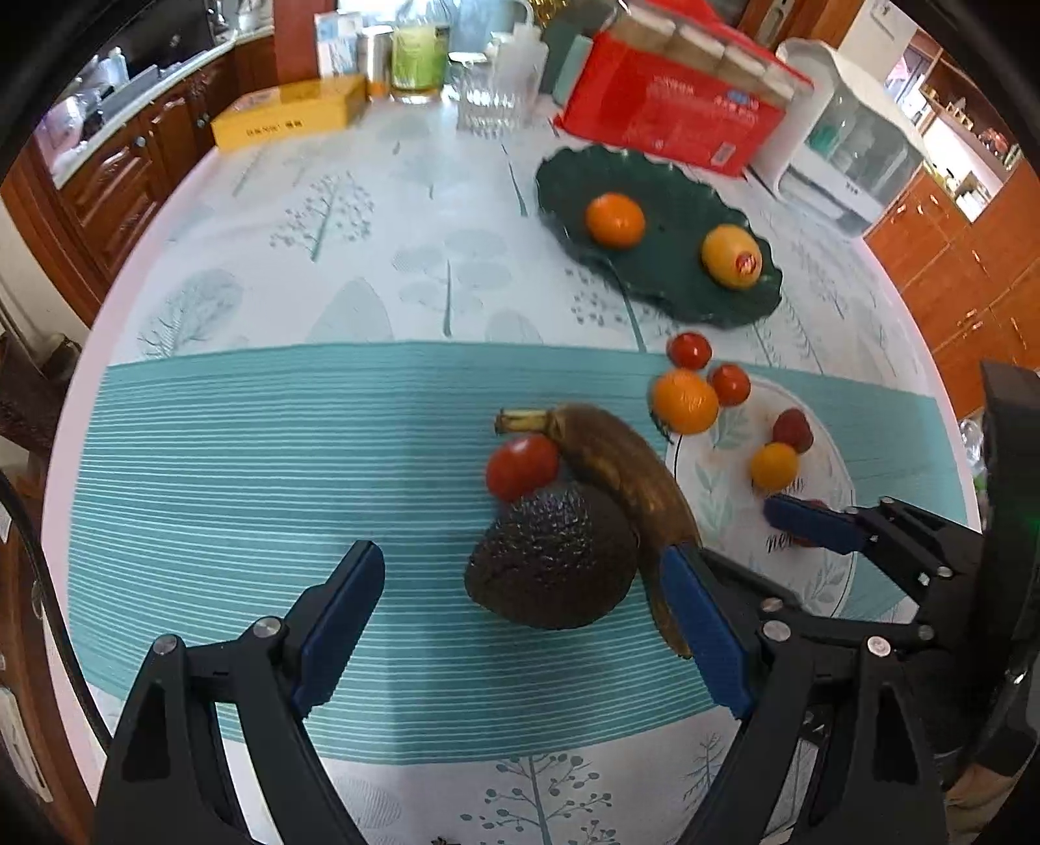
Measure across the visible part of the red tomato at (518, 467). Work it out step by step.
True span ≈ 3.8 cm
Edges: (486, 484), (558, 448)
Span in pixels = √((558 − 486)² + (484 − 448)²) = 80 px
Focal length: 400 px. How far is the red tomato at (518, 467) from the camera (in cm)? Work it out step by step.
Distance = focal length × true span ÷ span in pixels = 400 × 3.8 ÷ 80 = 19.0 cm
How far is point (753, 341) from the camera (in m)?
0.288
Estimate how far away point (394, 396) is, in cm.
21.3
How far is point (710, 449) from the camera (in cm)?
23.7
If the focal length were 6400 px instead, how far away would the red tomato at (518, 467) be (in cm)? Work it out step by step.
Distance = focal length × true span ÷ span in pixels = 6400 × 3.8 ÷ 80 = 304.0 cm
